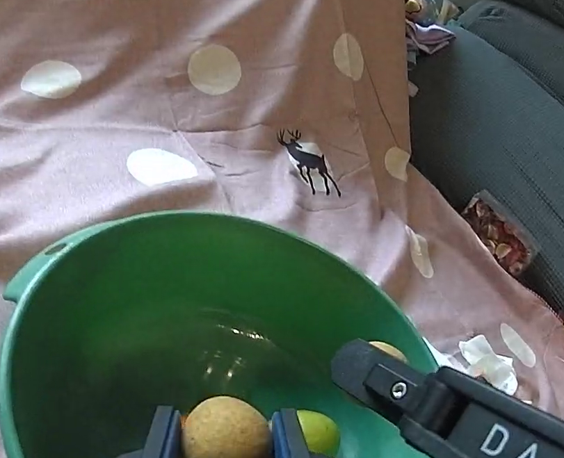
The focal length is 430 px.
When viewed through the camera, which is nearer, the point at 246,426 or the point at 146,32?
the point at 246,426

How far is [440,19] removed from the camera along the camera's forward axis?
875mm

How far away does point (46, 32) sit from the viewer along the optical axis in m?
0.42

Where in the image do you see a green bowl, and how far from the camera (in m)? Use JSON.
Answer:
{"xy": [104, 234], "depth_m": 0.190}

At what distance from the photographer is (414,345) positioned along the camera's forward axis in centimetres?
22.0

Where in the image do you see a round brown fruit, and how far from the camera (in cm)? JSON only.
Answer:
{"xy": [223, 451], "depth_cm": 9.9}

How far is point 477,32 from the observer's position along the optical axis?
0.82 meters

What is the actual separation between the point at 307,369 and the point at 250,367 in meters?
0.04

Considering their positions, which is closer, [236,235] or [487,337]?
[236,235]

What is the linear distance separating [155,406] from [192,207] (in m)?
0.19

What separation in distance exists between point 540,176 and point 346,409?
1.862 feet

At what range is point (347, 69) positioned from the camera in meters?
0.56

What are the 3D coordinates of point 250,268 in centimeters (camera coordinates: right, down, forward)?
(-1.8, 2.3, 24.7)

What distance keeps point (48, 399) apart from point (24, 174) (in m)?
0.23

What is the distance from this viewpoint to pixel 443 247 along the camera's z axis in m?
0.58

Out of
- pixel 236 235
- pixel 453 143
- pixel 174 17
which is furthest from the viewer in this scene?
pixel 453 143

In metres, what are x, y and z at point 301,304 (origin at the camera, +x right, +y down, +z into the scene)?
(0.012, 0.045, 0.254)

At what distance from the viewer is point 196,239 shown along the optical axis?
23.0cm

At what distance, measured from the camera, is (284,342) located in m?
0.26
